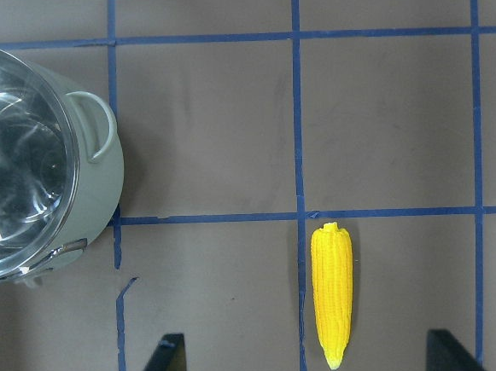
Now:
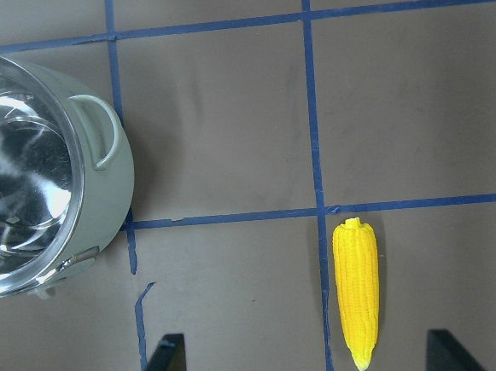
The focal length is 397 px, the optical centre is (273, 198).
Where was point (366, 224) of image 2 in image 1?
[343, 229]
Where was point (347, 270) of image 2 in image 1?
[324, 272]
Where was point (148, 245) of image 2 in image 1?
[134, 241]
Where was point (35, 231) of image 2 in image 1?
[22, 224]
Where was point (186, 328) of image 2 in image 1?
[166, 324]
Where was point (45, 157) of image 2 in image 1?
[36, 153]
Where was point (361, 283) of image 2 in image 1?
[336, 284]
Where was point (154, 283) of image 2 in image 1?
[136, 278]
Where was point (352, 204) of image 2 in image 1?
[330, 210]
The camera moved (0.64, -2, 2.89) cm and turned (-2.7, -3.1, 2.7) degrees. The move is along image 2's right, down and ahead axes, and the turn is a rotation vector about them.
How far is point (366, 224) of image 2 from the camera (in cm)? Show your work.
In image 1: (343, 229)
Lens distortion: small
Without the rotation = (343, 229) rotated by (2.7, 3.1, -2.7) degrees = (366, 207)
Disparity in y = 207 - 224 = -17 px
Pixels from centre = 207 - 198 = 9 px
Depth = (focal length · move down - pixels from centre · move ahead) / disparity = (397 · (-2) - 9 · 2.89) / (-17) = (-794 - 26.01) / (-17) = -820.01 / (-17) = 48.2 cm
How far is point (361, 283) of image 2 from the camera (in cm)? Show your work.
In image 1: (336, 284)
Lens distortion: small
Without the rotation = (336, 284) rotated by (2.7, 3.1, -2.7) degrees = (361, 262)
Disparity in y = 262 - 283 = -21 px
Pixels from centre = 262 - 198 = 64 px
Depth = (focal length · move down - pixels from centre · move ahead) / disparity = (397 · (-2) - 64 · 2.89) / (-21) = (-794 - 184.96) / (-21) = -978.96 / (-21) = 46.6 cm
